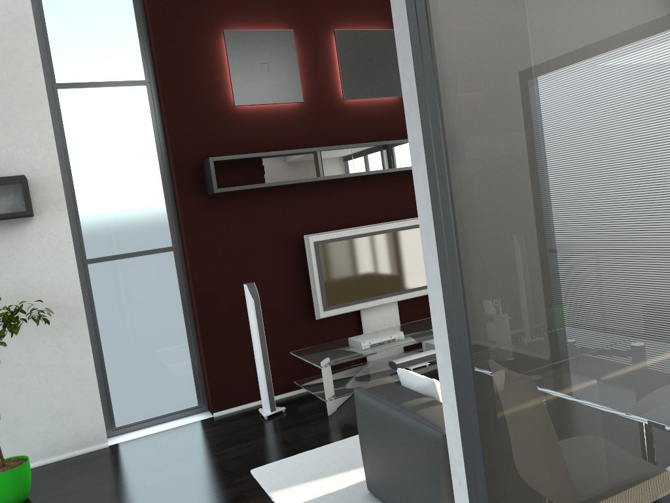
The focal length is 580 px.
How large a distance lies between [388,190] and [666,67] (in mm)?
5358

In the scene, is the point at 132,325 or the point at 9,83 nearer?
the point at 9,83

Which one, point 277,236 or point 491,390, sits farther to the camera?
point 277,236

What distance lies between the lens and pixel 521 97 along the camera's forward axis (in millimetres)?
851

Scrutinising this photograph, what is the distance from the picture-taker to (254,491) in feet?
12.1

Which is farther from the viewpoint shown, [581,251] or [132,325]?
[132,325]

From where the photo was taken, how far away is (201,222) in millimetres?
5195

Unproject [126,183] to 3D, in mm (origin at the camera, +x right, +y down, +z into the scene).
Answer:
(-1841, -604, 5126)

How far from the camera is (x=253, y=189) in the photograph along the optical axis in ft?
17.4

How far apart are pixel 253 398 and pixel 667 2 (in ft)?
17.0

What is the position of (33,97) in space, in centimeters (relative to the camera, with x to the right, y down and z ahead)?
(-240, -123, 463)

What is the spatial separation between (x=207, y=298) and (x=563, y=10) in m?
4.75

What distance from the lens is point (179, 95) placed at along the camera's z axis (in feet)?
16.7

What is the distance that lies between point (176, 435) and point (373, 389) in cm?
235

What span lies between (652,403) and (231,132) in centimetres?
493

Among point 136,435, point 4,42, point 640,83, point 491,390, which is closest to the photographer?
point 640,83

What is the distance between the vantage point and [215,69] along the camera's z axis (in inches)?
206

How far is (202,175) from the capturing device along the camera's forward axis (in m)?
5.19

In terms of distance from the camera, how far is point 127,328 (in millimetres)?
5148

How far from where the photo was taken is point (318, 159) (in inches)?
210

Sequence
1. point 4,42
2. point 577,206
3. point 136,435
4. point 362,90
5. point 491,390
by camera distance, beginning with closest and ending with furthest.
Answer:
1. point 577,206
2. point 491,390
3. point 4,42
4. point 136,435
5. point 362,90

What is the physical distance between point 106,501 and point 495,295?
12.3 ft

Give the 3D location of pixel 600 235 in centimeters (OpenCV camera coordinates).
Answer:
(35, -2, 76)
